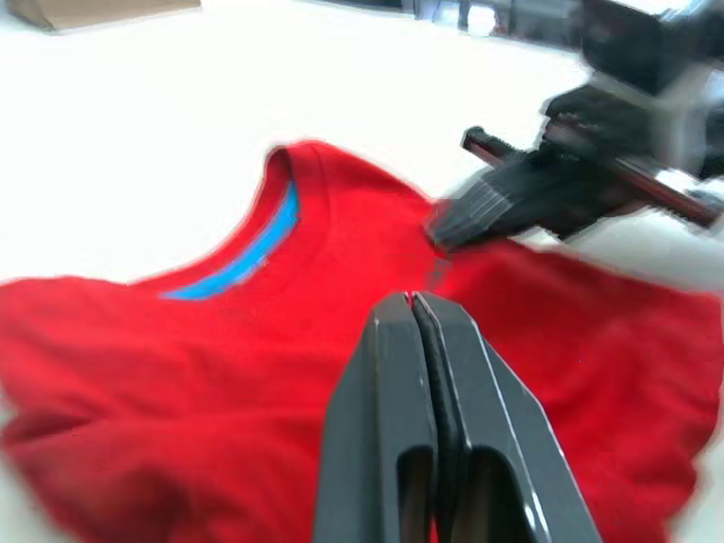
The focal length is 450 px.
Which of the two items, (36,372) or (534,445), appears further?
(36,372)

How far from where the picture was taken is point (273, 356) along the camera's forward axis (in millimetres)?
161

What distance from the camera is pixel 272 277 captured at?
0.676 ft

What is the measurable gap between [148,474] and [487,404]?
0.096 meters

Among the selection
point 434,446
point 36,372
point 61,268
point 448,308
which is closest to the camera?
point 434,446

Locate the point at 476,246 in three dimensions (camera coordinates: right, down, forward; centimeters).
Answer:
(4.5, -1.0, 17.4)

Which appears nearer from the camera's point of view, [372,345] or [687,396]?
[372,345]

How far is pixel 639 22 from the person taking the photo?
0.148m

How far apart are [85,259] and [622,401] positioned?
238 millimetres

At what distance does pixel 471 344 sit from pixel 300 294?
131 millimetres

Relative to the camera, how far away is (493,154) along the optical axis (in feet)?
0.758

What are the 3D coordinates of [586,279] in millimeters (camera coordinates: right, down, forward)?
(108, 4, 213)

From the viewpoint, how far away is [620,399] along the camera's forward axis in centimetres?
16.2

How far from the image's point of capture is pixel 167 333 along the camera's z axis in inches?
6.47

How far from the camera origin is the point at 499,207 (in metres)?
0.173

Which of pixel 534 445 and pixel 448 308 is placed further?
pixel 448 308

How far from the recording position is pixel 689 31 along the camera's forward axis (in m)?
0.145

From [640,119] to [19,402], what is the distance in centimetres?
24.2

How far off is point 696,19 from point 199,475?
206 mm

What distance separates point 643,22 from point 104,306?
8.54 inches

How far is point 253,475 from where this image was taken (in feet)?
0.390

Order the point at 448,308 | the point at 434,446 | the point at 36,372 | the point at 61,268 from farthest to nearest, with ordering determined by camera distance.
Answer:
the point at 61,268
the point at 36,372
the point at 448,308
the point at 434,446

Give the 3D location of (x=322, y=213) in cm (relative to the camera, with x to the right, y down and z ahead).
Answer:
(-2.1, -3.1, 24.3)
